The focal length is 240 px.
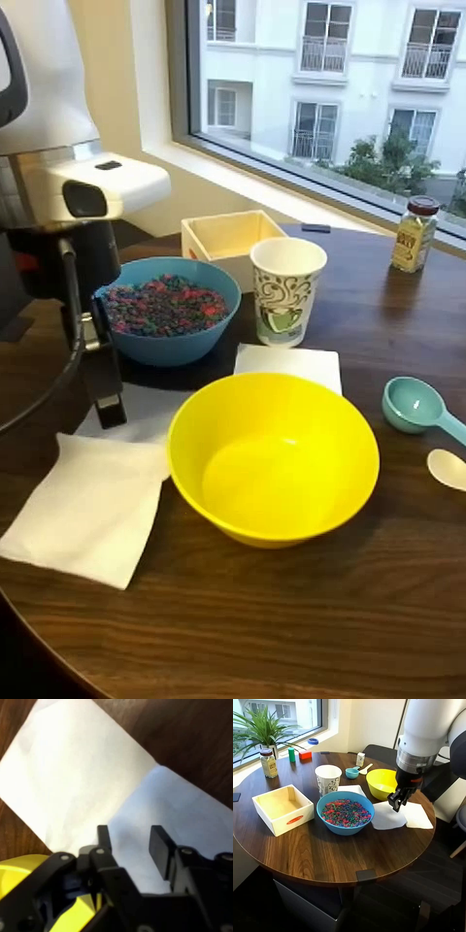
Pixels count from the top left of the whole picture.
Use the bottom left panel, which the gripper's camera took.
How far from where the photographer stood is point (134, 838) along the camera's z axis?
8.83 inches

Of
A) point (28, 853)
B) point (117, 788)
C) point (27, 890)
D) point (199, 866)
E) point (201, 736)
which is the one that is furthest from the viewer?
point (28, 853)

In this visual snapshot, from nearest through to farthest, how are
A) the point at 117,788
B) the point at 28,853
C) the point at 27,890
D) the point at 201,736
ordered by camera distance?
the point at 27,890 < the point at 201,736 < the point at 117,788 < the point at 28,853

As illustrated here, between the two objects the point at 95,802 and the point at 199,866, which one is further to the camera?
the point at 95,802

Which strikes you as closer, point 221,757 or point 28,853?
point 221,757

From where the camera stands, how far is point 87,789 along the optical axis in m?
0.216

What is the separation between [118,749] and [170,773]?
4.7 centimetres

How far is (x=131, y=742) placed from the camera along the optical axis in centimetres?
19.6

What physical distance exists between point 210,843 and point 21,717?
200 mm

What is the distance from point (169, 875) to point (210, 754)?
0.349 feet

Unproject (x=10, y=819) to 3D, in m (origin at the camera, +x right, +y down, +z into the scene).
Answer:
(-0.112, 0.005, 0.241)

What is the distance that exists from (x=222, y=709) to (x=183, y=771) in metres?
0.050

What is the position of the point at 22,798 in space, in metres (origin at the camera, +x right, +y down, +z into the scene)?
(-0.095, -0.017, 0.229)

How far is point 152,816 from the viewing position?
0.709 feet

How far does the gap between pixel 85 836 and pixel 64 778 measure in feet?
0.202

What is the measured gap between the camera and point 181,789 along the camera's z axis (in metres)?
0.208

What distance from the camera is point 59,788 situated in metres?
0.219

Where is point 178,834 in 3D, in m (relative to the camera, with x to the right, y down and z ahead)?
(0.055, 0.017, 0.221)

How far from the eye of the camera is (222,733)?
0.617ft

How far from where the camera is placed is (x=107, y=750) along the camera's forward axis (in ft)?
0.657

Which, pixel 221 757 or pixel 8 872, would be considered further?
pixel 8 872

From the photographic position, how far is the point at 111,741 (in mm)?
197

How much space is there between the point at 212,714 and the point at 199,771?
1.65 inches
